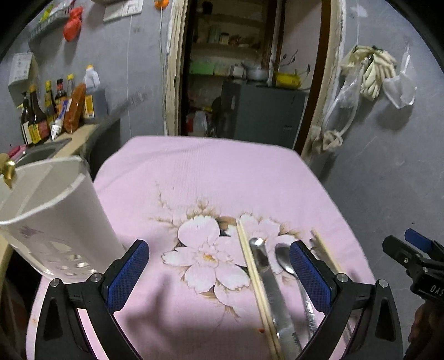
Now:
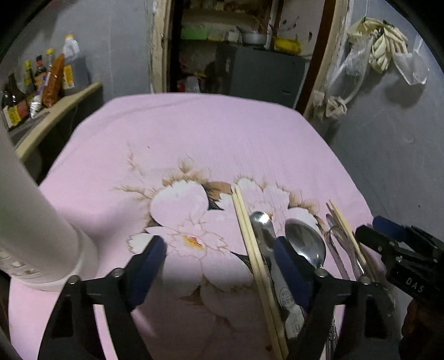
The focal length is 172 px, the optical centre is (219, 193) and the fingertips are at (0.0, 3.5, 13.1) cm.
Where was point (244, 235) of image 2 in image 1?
[244, 253]
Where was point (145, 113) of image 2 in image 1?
[167, 157]
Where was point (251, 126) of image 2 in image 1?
[252, 170]
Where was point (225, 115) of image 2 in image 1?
[232, 160]
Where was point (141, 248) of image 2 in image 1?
[172, 262]
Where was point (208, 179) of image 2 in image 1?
[219, 214]
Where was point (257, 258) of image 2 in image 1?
[253, 268]
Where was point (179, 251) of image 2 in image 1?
[199, 263]
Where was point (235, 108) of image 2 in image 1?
[240, 153]
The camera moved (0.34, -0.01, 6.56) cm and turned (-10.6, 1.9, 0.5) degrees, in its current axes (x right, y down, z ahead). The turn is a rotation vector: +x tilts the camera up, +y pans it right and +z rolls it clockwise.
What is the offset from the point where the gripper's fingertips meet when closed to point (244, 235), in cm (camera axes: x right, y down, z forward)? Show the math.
Match in image 1: (244, 253)
Lens distortion: too large to triangulate
Depth ≈ 13.5 cm
Right of the camera ≈ 2.0 cm
Down from the camera ≈ 3.5 cm
Offset = (right, down, depth) − fingertips = (2.0, 3.5, 13.5) − (0.0, 3.5, 13.1) = (2.0, 0.0, 0.4) cm
Between the fingers? maybe
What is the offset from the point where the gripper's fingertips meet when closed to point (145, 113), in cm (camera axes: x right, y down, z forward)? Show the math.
Match in image 1: (167, 157)
Lens distortion: too large to triangulate
Depth ≈ 23.5 cm
Right of the camera ≈ -11.8 cm
Down from the camera ≈ -12.8 cm
Offset = (right, down, depth) − fingertips = (-11.8, -12.8, 23.5) − (0.0, 3.5, 13.1) = (-11.8, -16.3, 10.4) cm
Between the fingers? no
